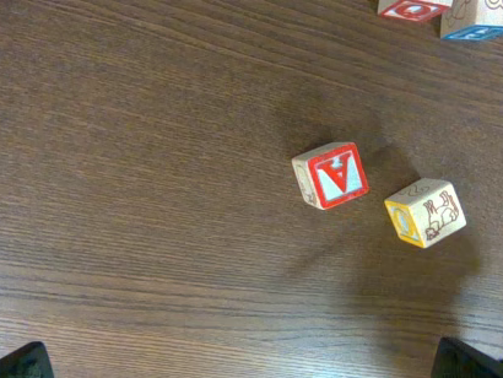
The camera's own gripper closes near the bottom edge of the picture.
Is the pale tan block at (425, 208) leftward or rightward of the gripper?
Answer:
My answer: right.
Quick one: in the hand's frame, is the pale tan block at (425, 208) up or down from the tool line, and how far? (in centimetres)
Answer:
The TCP, moving up or down in the gripper's frame to center on the pale tan block at (425, 208), needs to go 2.3 centimetres down.
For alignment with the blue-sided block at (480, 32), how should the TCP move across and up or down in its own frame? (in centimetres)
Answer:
You'd move 13.9 centimetres to the right and 7.0 centimetres up.
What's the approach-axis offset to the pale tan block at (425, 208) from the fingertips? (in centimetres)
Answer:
It's 14.3 centimetres.
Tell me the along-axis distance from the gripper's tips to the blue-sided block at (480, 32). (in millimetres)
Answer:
Approximately 189 millimetres.
